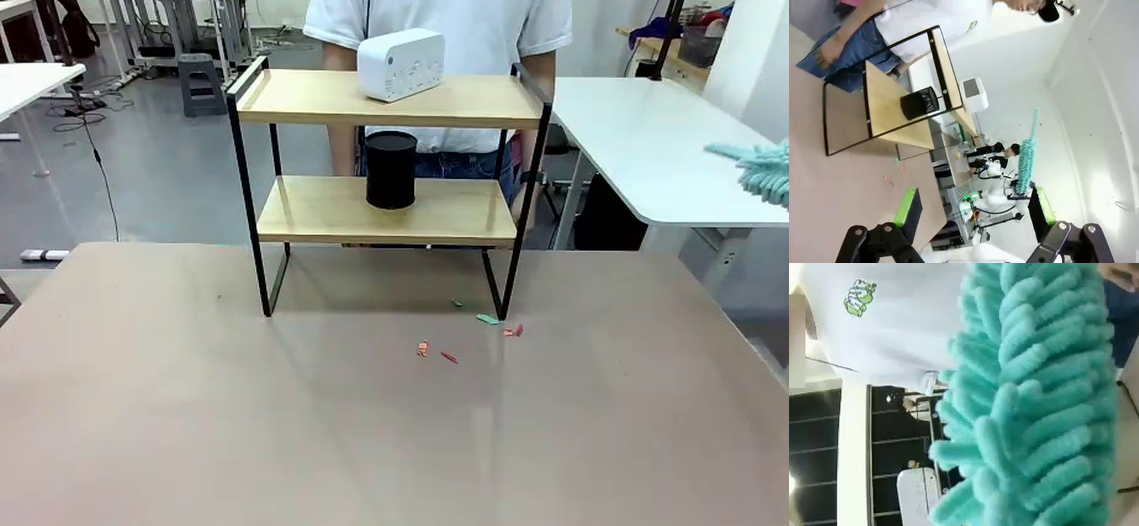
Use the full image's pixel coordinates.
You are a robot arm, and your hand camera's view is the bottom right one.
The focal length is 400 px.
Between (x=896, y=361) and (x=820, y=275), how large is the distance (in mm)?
255

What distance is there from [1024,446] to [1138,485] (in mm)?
585

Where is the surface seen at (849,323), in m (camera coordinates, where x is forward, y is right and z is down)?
(0.812, -0.245, -0.154)

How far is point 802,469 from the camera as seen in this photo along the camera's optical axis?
6359mm

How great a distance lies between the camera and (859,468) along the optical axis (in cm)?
656.9

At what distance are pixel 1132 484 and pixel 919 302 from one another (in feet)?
1.770

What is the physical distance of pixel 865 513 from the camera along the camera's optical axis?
6112 mm

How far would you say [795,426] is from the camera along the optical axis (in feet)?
22.306

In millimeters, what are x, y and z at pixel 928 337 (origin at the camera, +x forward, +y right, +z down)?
(813, -75, -118)

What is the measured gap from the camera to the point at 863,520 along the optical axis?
6.022 metres

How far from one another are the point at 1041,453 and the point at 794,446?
23.663 feet

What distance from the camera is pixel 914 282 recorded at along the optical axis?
2.511 feet

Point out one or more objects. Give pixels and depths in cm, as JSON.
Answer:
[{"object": "fluffy teal duster", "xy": [1028, 440], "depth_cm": 11.2}]

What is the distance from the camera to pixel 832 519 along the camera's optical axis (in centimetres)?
592.6

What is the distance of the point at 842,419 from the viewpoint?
7.065 metres
